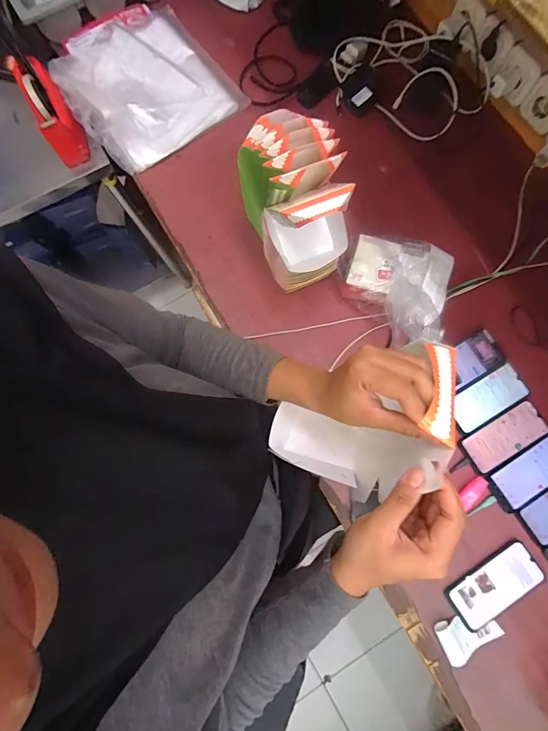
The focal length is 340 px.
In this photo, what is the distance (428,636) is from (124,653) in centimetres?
62.0

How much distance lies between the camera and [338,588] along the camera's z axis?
0.308m

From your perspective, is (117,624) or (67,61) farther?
(67,61)

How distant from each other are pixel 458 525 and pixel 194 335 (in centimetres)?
32.9

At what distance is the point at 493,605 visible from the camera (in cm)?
59.5

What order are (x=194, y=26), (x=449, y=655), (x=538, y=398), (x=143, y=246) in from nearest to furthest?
(x=449, y=655), (x=538, y=398), (x=194, y=26), (x=143, y=246)

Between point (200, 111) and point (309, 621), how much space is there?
0.952 meters

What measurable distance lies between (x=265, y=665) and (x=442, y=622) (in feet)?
1.460

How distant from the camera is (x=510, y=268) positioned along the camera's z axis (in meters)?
0.654

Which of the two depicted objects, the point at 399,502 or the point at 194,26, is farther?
the point at 194,26

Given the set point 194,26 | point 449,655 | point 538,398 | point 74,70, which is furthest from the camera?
point 194,26

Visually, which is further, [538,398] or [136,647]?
[538,398]

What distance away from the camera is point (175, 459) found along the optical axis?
9.52 inches

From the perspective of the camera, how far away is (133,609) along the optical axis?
209mm

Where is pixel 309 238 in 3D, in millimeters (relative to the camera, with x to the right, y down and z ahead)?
(64, -228, 603)

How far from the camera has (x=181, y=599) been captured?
0.760 ft

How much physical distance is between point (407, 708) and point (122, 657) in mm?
1642

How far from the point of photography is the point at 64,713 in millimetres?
174

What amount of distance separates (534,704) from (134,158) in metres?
1.303

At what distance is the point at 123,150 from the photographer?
0.746 metres

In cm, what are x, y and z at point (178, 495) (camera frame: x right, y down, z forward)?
(-6.5, 8.9, 24.3)

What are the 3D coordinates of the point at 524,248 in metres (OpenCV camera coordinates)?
(0.498, -0.234, 0.659)

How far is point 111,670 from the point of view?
0.631 ft
